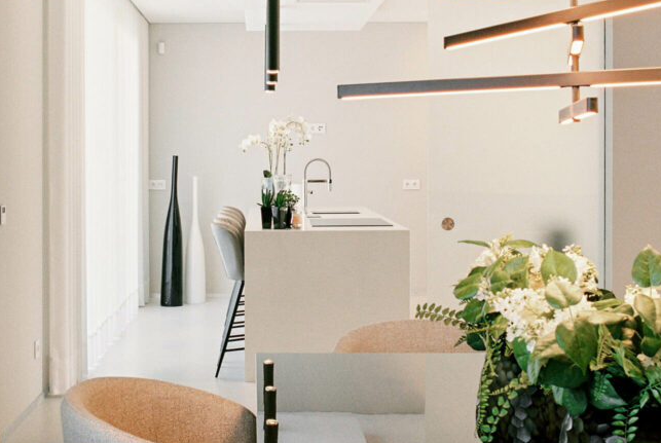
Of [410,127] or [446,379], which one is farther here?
[410,127]

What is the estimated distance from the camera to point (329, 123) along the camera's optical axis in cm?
850

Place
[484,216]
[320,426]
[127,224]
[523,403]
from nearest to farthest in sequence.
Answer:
[523,403] → [320,426] → [484,216] → [127,224]

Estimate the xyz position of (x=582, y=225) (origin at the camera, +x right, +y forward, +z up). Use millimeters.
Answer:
(1186, 4225, -20)

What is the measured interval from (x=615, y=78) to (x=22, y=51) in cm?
350

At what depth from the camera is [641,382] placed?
1.22m

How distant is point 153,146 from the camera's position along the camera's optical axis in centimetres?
840

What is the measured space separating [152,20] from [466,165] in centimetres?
485

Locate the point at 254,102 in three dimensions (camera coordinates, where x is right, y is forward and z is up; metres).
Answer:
(-0.74, 8.46, 1.16)

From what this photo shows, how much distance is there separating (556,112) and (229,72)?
469 centimetres

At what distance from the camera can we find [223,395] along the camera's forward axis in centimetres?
483

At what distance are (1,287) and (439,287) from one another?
207 centimetres

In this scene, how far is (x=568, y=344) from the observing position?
123 centimetres

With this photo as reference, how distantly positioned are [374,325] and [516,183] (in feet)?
5.10

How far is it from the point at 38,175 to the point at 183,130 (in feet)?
12.6

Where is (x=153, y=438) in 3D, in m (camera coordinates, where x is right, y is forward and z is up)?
(-0.46, 2.23, -0.56)

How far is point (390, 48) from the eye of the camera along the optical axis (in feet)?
28.0

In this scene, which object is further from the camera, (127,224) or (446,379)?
(127,224)

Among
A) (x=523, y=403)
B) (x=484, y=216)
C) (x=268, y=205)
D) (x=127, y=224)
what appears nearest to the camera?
(x=523, y=403)

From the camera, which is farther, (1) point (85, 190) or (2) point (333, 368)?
(1) point (85, 190)

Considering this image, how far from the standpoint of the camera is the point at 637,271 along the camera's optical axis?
1.38 metres

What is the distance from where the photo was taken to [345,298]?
4.91 metres

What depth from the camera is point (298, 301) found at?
490 cm
